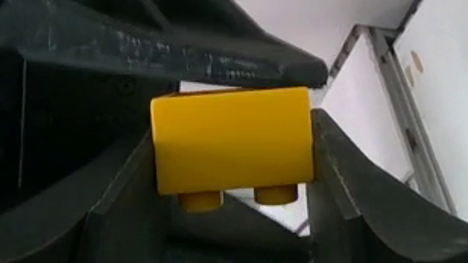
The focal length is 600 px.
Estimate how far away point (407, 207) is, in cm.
8.4
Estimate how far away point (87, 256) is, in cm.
7.3
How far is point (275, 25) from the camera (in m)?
0.70
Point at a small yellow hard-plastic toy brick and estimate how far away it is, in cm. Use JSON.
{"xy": [221, 140], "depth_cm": 12.3}
